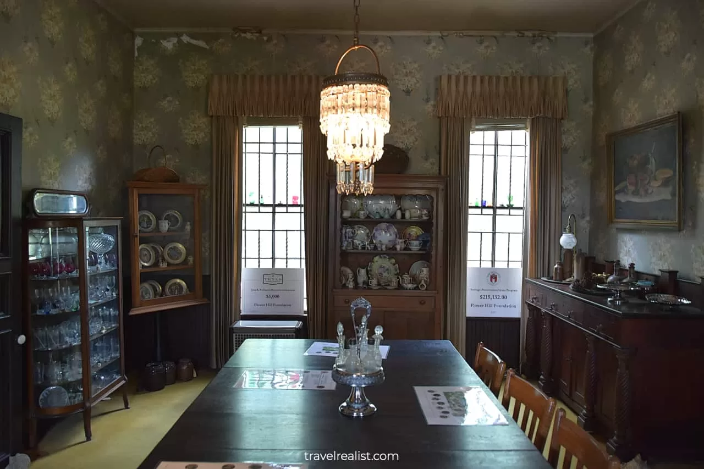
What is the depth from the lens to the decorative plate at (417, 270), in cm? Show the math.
Edges: (428, 262), (414, 281)
Actual size parallel to the image plane ≈ 22.5 cm
Size in the image = √((428 − 414)² + (281 − 262)²) = 24 px
Focal length ≈ 510 px
Distance = focal length × actual size ÷ size in the image = 510 × 22.5 ÷ 24 = 478.1 cm
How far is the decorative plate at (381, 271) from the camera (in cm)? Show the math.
Edges: (383, 254), (383, 287)
Actual size parallel to the image plane ≈ 31.3 cm
Size in the image = 287 − 254 = 33 px
Distance = focal length × actual size ÷ size in the image = 510 × 31.3 ÷ 33 = 483.7 cm
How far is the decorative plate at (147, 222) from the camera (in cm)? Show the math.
Edges: (146, 210), (146, 232)
Actual size parallel to the image plane ≈ 20.5 cm
Size in the image = 232 − 210 = 22 px
Distance = focal length × actual size ÷ size in the image = 510 × 20.5 ÷ 22 = 475.2 cm
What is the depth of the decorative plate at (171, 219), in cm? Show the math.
Edges: (161, 218), (183, 218)
Actual size parallel to the image plane ≈ 20.7 cm
Size in the image = 183 − 161 = 22 px
Distance = focal length × actual size ÷ size in the image = 510 × 20.7 ÷ 22 = 479.9 cm
